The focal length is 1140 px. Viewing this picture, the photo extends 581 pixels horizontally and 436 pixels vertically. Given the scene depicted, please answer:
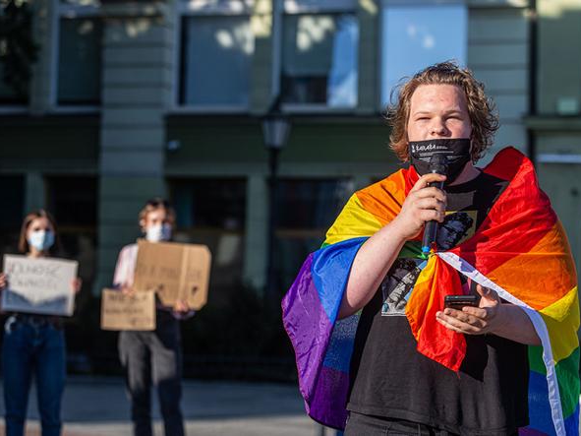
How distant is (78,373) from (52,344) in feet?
31.6

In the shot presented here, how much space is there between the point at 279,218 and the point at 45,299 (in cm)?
1175

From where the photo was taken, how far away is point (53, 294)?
8.29m

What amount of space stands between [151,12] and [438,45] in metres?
5.05

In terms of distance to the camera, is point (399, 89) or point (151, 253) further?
point (151, 253)

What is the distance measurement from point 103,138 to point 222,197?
239cm

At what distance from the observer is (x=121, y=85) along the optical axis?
20392mm

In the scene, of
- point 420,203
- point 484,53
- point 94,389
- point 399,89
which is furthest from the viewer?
point 484,53

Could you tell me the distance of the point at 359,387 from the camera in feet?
11.4

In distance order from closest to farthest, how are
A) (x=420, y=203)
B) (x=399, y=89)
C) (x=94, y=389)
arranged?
1. (x=420, y=203)
2. (x=399, y=89)
3. (x=94, y=389)

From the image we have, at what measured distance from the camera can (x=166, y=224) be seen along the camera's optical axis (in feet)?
28.9

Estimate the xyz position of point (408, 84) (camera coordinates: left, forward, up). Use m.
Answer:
(-0.37, 3.54, 0.42)

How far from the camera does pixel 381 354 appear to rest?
340 cm

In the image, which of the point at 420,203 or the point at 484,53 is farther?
the point at 484,53

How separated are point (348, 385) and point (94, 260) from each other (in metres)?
17.6

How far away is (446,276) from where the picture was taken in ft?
10.8

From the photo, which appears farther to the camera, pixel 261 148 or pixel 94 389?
pixel 261 148

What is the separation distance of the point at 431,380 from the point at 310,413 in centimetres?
49

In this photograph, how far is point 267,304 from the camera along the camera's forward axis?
17.1 m

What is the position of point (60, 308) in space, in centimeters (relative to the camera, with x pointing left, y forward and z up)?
(166, 824, -65)

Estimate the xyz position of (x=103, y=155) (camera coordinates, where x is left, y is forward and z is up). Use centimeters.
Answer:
(335, 2045, 111)

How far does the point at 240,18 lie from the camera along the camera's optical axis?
2013cm

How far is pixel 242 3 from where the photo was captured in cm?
2000
